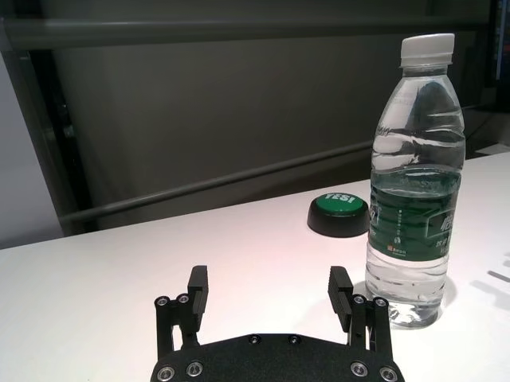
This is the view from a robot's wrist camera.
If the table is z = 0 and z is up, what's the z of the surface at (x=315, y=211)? 28 millimetres.
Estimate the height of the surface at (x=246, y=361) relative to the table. 125 millimetres.
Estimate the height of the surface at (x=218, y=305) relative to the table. 0 millimetres.
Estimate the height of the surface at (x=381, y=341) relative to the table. 106 millimetres.
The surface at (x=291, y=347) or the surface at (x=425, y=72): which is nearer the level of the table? The surface at (x=291, y=347).
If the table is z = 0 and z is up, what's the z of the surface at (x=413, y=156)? 146 millimetres.
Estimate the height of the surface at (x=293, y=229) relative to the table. 0 millimetres.
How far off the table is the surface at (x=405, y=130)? 163 millimetres.
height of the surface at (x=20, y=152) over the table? 131 millimetres.
